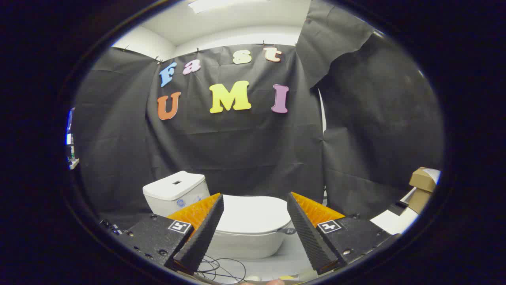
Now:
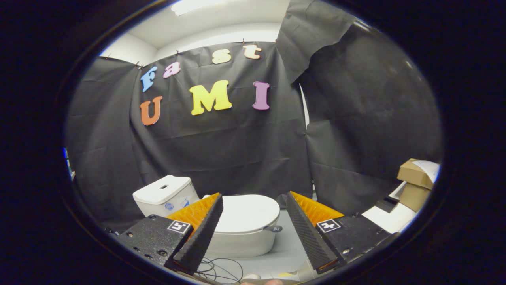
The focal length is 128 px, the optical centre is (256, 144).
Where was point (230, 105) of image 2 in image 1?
[249, 106]
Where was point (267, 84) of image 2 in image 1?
[286, 88]
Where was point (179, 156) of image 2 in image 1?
[193, 153]
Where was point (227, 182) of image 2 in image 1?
[239, 183]
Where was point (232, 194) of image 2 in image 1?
[243, 194]
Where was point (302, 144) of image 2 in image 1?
[318, 149]
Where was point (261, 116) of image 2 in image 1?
[279, 119]
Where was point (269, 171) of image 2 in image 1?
[283, 174]
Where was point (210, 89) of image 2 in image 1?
[230, 89]
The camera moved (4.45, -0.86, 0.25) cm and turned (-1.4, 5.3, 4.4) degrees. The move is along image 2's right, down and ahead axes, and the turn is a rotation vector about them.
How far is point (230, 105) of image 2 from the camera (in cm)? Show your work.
In image 1: (249, 106)
Lens distortion: too large to triangulate
Depth ~ 112.6 cm
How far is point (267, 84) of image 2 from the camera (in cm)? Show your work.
In image 1: (286, 88)
Lens distortion: too large to triangulate
Depth ~ 113.1 cm
